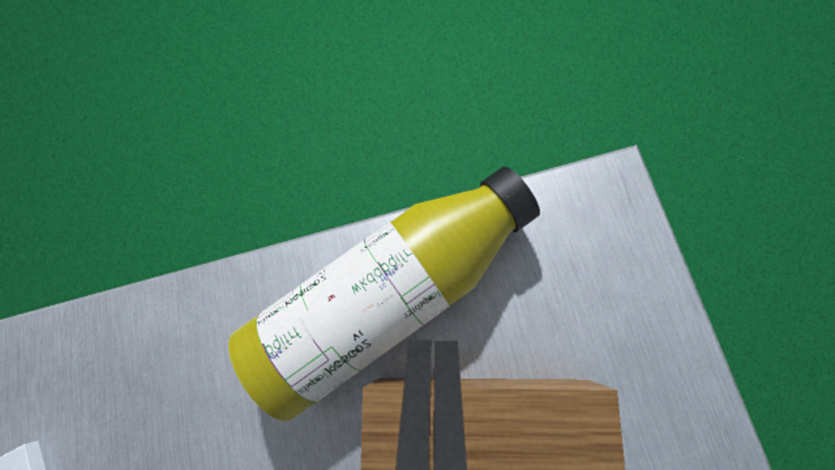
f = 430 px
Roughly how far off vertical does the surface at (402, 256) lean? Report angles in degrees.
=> 84
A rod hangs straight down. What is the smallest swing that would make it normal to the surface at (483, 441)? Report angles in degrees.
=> 0
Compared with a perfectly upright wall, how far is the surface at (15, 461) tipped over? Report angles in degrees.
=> 90
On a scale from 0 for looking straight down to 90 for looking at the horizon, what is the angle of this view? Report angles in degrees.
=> 14
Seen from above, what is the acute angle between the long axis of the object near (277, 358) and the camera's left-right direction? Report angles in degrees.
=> 35
